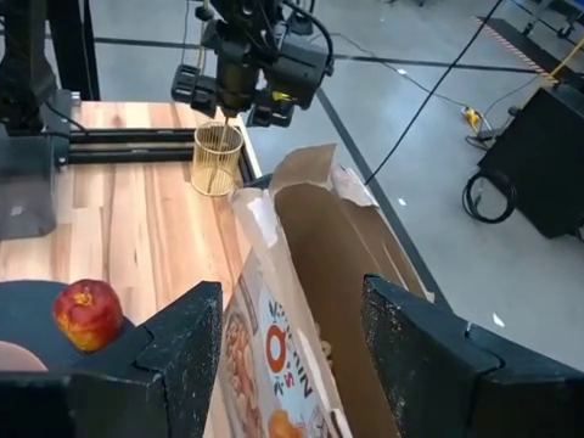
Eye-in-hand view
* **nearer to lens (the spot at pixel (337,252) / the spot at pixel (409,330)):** The spot at pixel (409,330)
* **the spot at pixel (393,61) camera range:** 3.4 m
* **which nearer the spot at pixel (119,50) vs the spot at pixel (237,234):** The spot at pixel (237,234)
